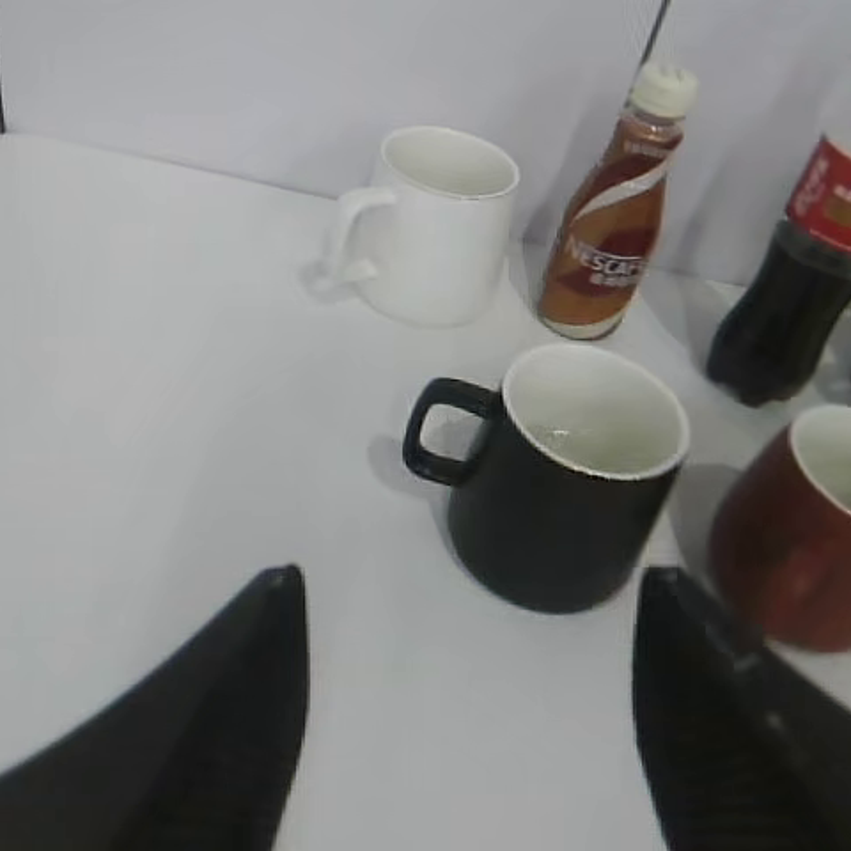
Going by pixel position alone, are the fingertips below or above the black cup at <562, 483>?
The fingertips appear below the black cup at <562, 483> in the shot.
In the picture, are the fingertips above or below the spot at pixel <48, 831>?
In the picture, the fingertips are above the spot at pixel <48, 831>.
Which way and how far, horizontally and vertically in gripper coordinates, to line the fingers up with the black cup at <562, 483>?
The sideways and vertical offset from the gripper's axis to the black cup at <562, 483> is 3.9 centimeters to the right and 7.4 centimeters down.
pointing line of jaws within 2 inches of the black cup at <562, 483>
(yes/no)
no
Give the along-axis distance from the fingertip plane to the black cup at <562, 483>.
Along the gripper's pointing direction, the black cup at <562, 483> lies ahead of the fingertips by 19.8 centimeters.
